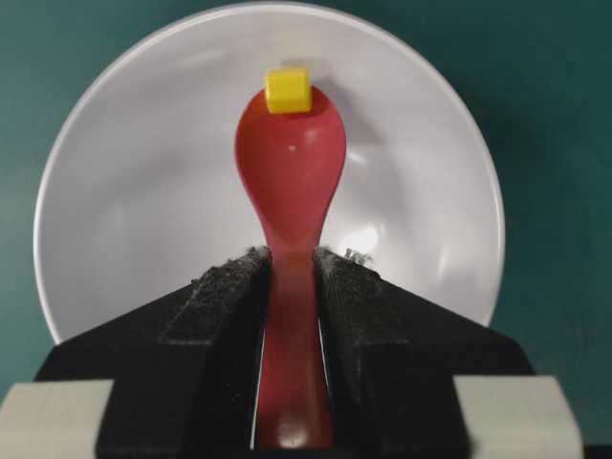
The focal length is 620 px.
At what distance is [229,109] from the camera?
0.782 feet

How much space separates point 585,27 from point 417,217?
11.1 centimetres

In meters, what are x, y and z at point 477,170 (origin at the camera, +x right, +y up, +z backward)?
(0.056, 0.022, -0.199)

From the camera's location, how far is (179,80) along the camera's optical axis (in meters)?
0.22

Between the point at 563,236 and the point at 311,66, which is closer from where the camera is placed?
the point at 311,66

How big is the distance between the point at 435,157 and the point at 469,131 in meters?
0.02

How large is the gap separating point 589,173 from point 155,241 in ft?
0.58

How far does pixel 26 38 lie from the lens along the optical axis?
28.1 cm

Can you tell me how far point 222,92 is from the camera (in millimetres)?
232

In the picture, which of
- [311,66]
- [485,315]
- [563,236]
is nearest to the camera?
[485,315]

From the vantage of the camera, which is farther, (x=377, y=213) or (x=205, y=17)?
(x=377, y=213)

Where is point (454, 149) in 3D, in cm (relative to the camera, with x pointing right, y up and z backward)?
(5.1, 2.9, -20.6)

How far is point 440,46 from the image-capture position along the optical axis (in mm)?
261

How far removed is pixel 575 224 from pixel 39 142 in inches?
9.17

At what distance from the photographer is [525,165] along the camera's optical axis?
0.26 metres

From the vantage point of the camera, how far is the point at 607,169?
25.2 cm

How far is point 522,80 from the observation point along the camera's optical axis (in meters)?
0.26

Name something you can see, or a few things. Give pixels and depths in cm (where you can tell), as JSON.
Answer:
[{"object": "scoop", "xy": [289, 163]}, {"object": "yellow hexagonal prism block", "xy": [287, 89]}, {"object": "bowl", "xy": [143, 190], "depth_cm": 23.6}]
